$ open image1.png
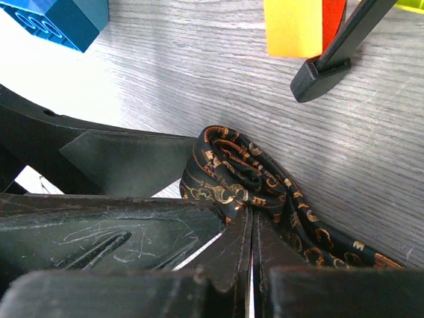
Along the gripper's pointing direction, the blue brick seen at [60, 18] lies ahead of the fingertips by 4.6 in.
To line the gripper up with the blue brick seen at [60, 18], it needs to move 4.6 in to the left.
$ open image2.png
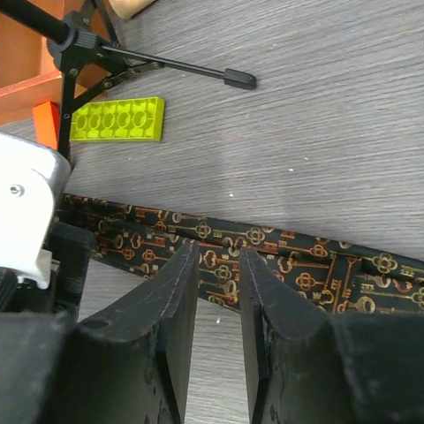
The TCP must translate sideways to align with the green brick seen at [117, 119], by 3.3 in to the left.
